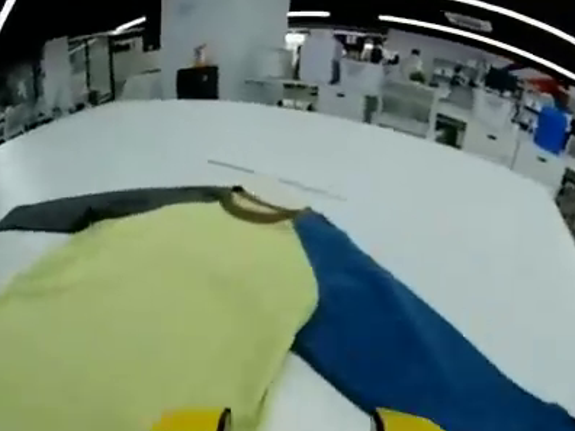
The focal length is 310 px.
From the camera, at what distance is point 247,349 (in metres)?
0.218

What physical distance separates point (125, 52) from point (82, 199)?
5405mm

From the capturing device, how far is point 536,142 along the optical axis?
1.748 metres

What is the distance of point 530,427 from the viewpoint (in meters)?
0.138

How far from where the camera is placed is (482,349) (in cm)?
22.2

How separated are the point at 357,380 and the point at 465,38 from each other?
663.6cm

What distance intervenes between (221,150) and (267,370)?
1.753ft

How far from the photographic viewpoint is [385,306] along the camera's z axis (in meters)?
0.262

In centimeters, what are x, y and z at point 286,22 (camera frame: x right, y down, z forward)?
(-2.2, -225.7, 306.3)

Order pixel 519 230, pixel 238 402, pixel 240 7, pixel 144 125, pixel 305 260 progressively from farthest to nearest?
pixel 240 7 > pixel 144 125 > pixel 519 230 > pixel 305 260 > pixel 238 402

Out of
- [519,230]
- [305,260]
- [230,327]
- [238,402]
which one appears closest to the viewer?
[238,402]

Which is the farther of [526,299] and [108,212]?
[108,212]

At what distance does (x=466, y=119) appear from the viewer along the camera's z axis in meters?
1.853

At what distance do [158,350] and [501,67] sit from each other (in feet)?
21.616

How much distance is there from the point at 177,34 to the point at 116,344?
133.18 inches

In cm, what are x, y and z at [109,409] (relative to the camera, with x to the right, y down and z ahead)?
(-12.9, 13.0, 15.9)

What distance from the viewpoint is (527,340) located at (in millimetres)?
227

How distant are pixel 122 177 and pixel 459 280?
57.3 centimetres

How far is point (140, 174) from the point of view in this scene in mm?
536

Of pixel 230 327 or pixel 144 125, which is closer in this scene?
pixel 230 327

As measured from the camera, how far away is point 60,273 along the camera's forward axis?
11.03 inches

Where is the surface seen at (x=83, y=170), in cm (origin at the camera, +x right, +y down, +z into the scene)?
(-45.4, -12.1, 58.0)

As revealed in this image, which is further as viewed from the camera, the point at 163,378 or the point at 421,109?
the point at 421,109
